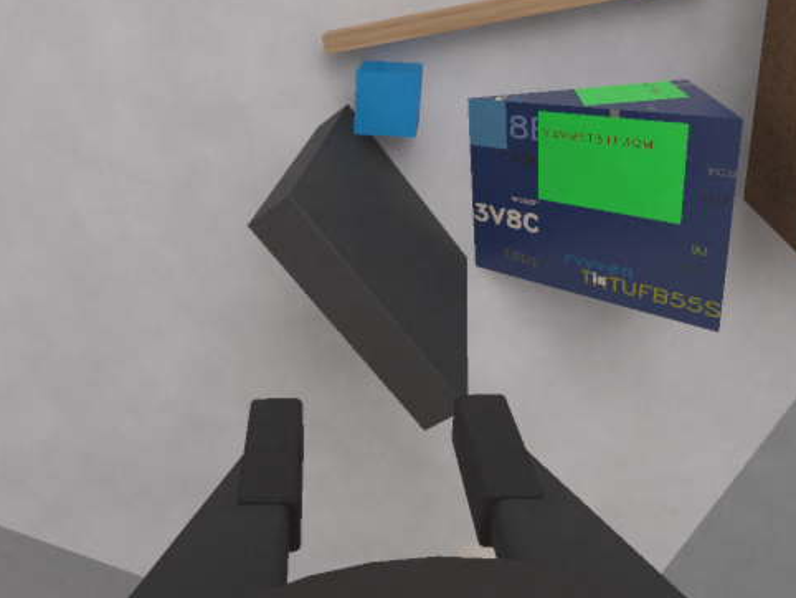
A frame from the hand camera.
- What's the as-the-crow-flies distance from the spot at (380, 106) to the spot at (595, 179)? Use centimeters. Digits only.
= 11
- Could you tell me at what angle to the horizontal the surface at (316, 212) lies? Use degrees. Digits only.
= 89
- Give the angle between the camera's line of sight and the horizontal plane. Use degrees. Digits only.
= 62
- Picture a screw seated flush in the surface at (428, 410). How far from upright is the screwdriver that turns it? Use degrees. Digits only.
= 0
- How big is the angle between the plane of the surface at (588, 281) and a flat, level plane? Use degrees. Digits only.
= 37
